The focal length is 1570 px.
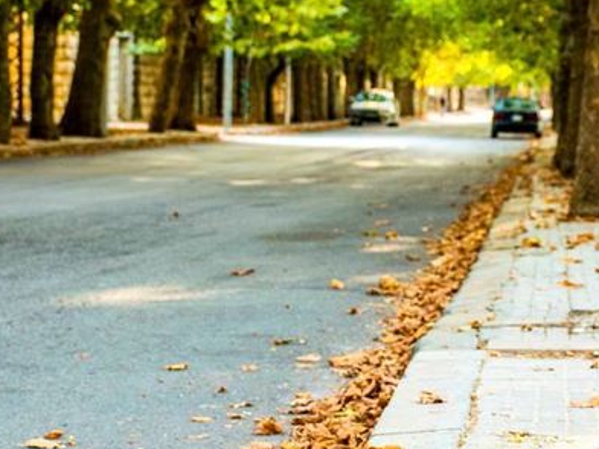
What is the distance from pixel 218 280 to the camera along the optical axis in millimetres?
10767

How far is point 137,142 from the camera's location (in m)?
34.6

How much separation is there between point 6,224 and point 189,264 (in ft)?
10.8

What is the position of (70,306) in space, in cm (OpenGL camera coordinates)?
(-134, -48, -933)

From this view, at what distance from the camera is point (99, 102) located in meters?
35.5

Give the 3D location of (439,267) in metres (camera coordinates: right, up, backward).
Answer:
(1.08, -0.33, -12.06)

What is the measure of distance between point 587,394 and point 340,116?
68556mm

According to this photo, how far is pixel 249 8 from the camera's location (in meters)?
47.0

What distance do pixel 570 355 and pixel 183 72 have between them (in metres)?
37.8

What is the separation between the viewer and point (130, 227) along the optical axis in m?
14.4

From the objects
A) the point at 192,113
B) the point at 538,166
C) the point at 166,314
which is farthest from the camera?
the point at 192,113

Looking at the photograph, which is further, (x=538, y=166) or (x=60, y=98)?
(x=60, y=98)

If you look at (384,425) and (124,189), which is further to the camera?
(124,189)

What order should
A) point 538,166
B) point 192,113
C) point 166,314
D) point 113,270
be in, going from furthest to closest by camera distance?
point 192,113 → point 538,166 → point 113,270 → point 166,314

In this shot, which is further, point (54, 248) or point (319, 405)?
point (54, 248)

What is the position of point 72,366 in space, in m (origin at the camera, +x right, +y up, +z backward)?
(-1.06, -0.66, -7.45)

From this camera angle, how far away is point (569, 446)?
518 centimetres

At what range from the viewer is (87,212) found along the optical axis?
629 inches

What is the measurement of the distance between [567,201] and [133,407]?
11.9 m

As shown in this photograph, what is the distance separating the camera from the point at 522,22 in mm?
42614

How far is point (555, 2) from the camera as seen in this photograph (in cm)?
3794

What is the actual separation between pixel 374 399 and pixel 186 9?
111ft

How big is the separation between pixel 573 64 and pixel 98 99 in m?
16.2
